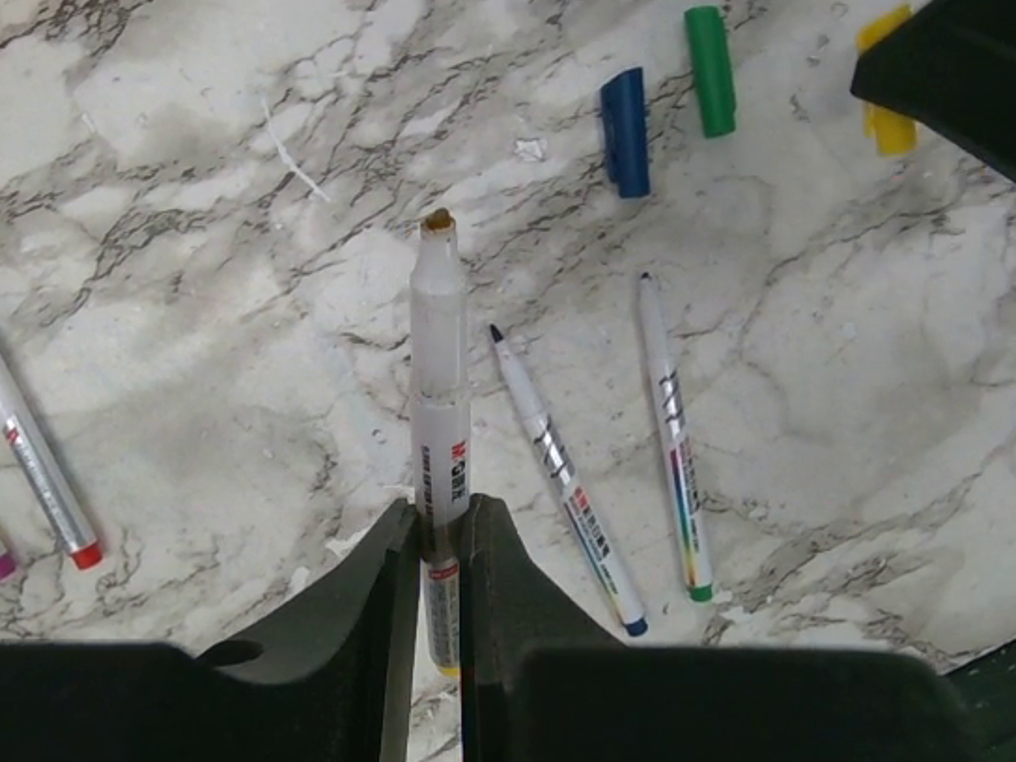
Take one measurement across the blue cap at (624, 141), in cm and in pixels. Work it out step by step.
Physical span ≈ 4.1 cm
Opposite edges: (620, 72), (629, 197)
Span in the image = √((629 − 620)² + (197 − 72)²) = 125 px
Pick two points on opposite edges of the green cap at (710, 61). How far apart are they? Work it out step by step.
Physical span ≈ 4.1 cm
Opposite edges: (702, 8), (723, 135)
Span in the image = √((723 − 702)² + (135 − 8)²) = 129 px
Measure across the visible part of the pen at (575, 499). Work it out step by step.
Physical span ≈ 13.2 cm
Opposite edges: (492, 328), (640, 633)
Span in the image = √((640 − 492)² + (633 − 328)²) = 339 px
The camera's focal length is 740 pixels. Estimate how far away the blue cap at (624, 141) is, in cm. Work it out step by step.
Distance = focal length × physical span / span in the image = 740 × 4.1 / 125 = 24.3 cm
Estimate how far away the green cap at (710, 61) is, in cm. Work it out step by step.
Distance = focal length × physical span / span in the image = 740 × 4.1 / 129 = 23.5 cm
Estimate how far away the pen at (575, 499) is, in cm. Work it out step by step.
Distance = focal length × physical span / span in the image = 740 × 13.2 / 339 = 28.8 cm
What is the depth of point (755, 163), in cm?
26.5
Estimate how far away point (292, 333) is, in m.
0.258
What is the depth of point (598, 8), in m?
0.248
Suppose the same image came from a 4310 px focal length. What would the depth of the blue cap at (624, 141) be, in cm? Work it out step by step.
Distance = focal length × physical span / span in the image = 4310 × 4.1 / 125 = 141.4 cm
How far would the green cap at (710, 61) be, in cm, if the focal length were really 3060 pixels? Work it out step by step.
Distance = focal length × physical span / span in the image = 3060 × 4.1 / 129 = 97.3 cm
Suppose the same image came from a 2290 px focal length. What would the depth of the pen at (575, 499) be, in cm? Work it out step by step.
Distance = focal length × physical span / span in the image = 2290 × 13.2 / 339 = 89.2 cm
